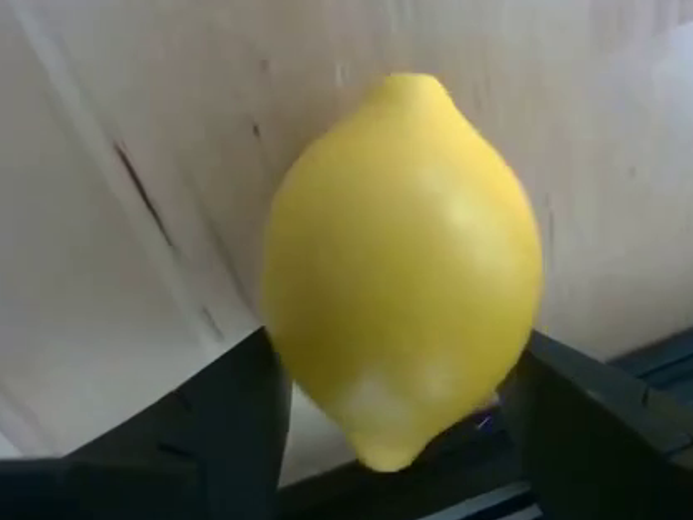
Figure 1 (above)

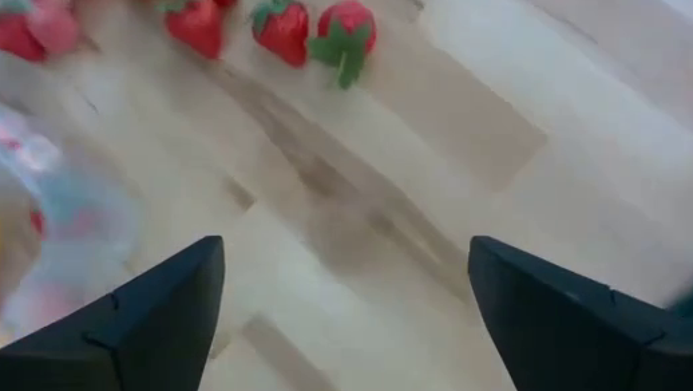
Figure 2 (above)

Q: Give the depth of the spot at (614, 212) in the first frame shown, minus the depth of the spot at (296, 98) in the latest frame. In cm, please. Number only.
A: -13.0
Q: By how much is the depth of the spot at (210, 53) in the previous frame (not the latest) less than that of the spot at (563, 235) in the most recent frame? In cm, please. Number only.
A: 14.3
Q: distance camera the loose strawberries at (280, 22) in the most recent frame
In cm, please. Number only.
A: 22.0
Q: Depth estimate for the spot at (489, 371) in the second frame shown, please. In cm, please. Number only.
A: 23.1
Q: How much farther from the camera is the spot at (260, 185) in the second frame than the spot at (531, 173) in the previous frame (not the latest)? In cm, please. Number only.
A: 14.0
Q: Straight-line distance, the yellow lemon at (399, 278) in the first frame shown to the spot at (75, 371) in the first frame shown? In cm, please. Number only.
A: 7.4
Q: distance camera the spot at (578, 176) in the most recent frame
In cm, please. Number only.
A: 22.9
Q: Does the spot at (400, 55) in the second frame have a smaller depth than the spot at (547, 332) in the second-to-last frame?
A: no
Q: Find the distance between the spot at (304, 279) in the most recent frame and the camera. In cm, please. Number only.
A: 24.4
